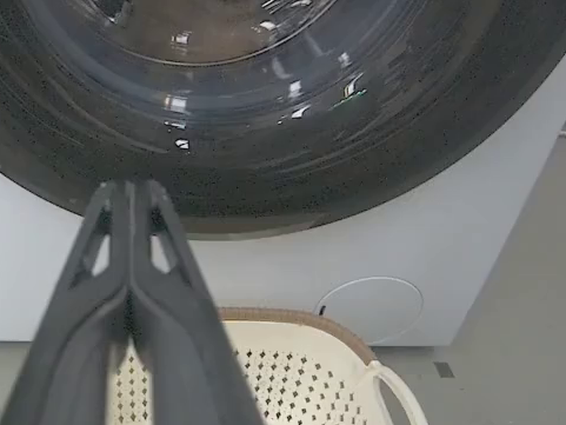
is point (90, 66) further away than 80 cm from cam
No.
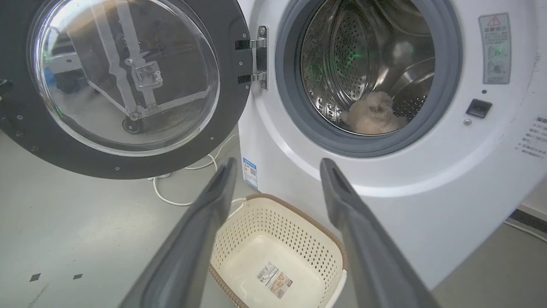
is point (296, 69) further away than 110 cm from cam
No.
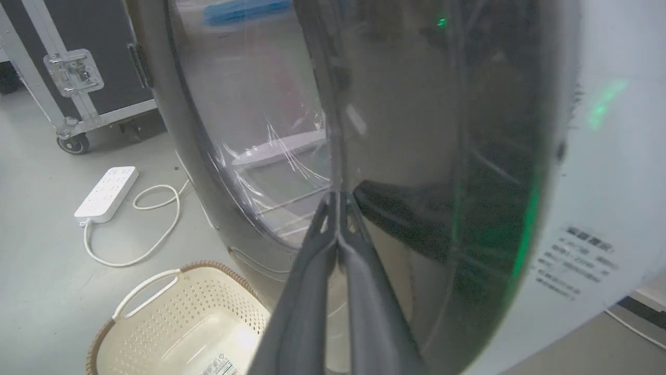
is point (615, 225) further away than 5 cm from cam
Yes.
